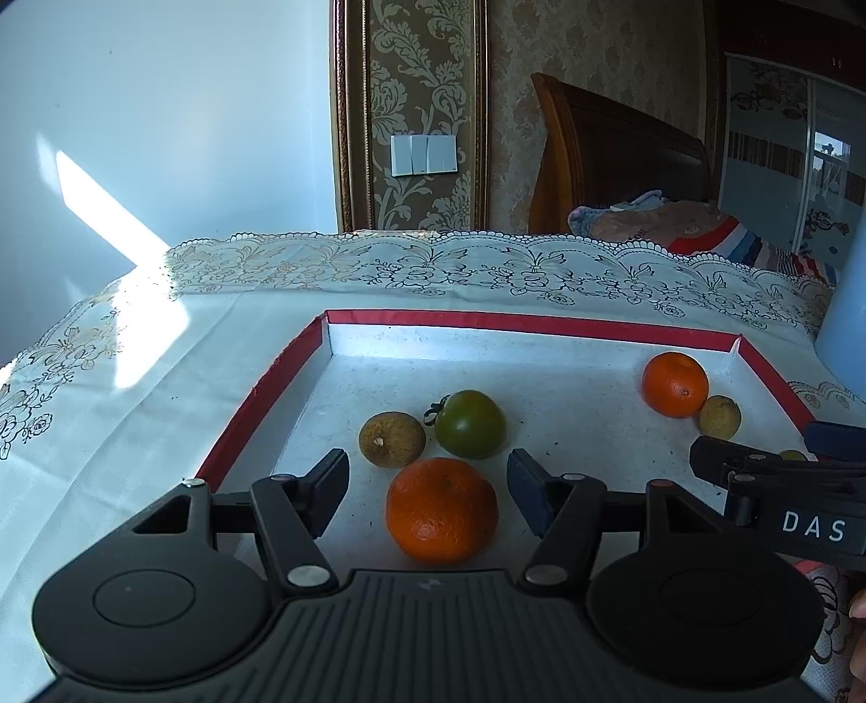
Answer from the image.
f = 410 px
[request] i need to know: does the orange located at (440, 506) go farther from the camera or closer to the camera when it's moved to the tray located at (563, 379)?
[reply] farther
[request] can you tell me if the tray located at (563, 379) is down or up from the orange located at (440, 506) in the picture?
[reply] up
[request] Do you think the green tomato located at (470, 423) is narrow enough for the gripper fingers if they open to 1 cm?
[reply] no
[request] What 3D move in camera directions (left/right, up/down, forward/back) takes the green tomato located at (470, 423) to the position of the orange located at (440, 506)? Answer in centimeters. Use signs: + is right and down and forward.
[reply] -1.6, +2.2, -5.0
[request] Camera stays still; the tray located at (563, 379) moves. Right or left to be horizontally centred?
[reply] left
